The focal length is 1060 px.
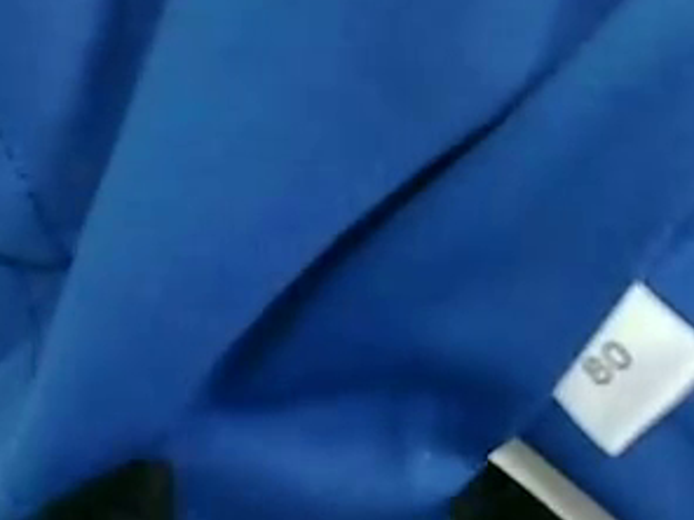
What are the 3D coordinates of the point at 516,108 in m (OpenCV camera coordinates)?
(0.017, -0.015, 0.113)

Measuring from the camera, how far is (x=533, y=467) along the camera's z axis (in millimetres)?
124

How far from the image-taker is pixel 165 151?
0.365 ft

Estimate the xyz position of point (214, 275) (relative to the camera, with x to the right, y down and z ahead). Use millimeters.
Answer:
(-14, 2, 113)

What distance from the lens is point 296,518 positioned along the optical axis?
0.395ft

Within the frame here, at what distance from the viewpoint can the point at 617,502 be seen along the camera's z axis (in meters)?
0.123

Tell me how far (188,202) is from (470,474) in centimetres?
4.4

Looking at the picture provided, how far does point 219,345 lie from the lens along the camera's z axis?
116mm

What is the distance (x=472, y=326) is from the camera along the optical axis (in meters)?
0.116

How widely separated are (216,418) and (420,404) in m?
0.023

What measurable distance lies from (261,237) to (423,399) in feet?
0.085

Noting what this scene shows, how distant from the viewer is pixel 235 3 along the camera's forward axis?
0.355ft

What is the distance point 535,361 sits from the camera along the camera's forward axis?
4.60 inches

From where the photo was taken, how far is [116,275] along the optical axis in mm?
113

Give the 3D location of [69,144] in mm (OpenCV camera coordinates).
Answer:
(-32, -13, 121)
